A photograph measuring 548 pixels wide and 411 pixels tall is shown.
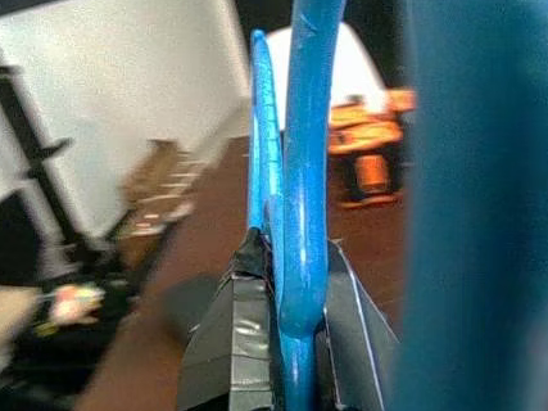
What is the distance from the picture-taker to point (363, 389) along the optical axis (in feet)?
0.217

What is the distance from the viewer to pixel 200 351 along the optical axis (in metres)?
0.072

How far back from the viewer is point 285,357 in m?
0.074

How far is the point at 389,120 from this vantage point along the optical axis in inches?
25.49

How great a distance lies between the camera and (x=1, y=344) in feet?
1.894

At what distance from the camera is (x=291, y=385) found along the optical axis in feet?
0.235

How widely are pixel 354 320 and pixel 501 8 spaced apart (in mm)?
49

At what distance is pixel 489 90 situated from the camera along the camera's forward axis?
0.037 metres

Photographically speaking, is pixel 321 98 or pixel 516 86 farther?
pixel 321 98

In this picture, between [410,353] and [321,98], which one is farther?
[321,98]

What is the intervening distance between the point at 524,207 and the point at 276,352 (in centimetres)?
4.4

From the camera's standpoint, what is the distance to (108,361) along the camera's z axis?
511mm

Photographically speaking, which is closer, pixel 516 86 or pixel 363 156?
pixel 516 86

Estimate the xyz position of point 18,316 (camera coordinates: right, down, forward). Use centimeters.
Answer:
(-30.1, 13.1, 60.5)

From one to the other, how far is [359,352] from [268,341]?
0.040 feet

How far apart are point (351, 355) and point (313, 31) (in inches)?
1.72

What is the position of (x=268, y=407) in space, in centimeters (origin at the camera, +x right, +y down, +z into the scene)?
(-0.1, 2.4, 6.5)
